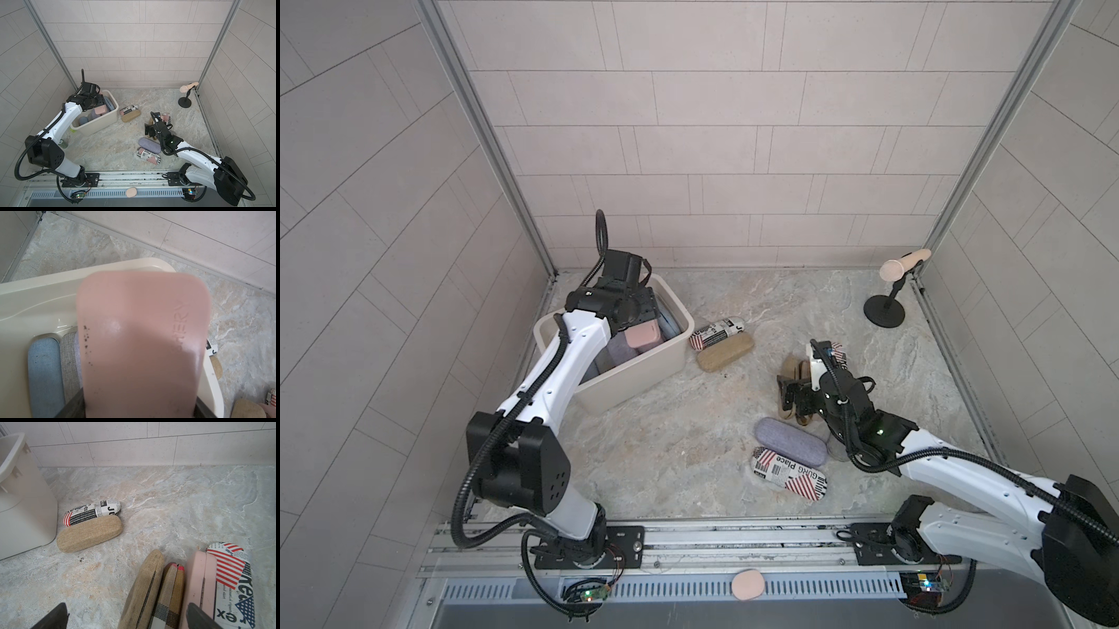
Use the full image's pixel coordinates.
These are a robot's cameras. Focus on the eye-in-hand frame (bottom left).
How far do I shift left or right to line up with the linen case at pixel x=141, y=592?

0.9 inches to the right.

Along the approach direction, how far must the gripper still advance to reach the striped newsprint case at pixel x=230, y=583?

About 3.1 inches.

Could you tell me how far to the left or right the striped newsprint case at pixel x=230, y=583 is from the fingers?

6.3 inches to the right.

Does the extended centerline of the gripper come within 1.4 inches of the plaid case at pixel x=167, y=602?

No.

